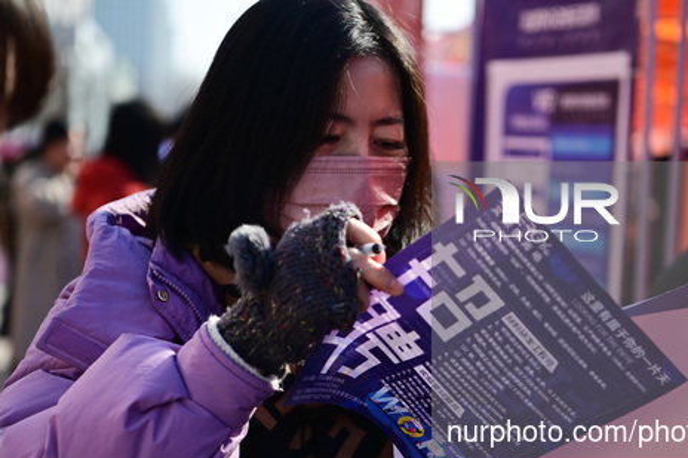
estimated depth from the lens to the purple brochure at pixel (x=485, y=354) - 1.40 m
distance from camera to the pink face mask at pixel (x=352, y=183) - 1.57 m
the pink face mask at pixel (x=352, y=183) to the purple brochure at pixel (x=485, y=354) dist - 0.28 m
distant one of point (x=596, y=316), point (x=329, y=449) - point (x=329, y=449)
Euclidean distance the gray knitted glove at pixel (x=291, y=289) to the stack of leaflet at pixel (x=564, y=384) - 0.29 m
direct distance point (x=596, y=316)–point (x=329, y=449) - 0.38 m
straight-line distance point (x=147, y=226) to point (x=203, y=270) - 0.09 m
